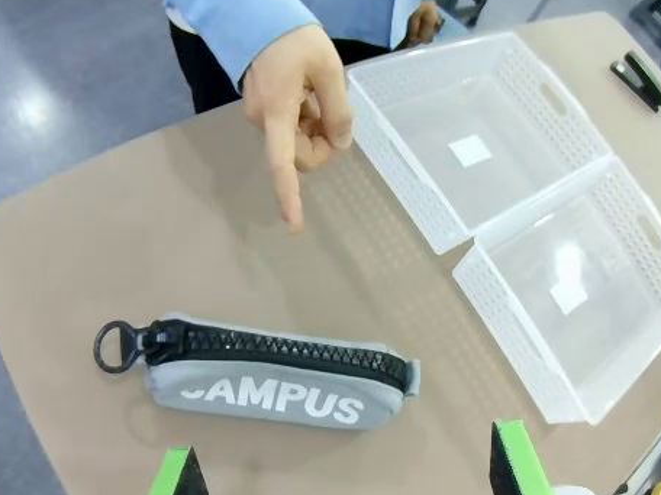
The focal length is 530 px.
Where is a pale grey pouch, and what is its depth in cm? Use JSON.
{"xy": [206, 366], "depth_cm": 36.4}
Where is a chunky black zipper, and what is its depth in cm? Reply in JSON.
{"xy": [170, 340], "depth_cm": 36.6}
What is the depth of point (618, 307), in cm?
58.1
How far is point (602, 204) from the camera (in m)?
0.613
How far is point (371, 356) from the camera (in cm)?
39.2
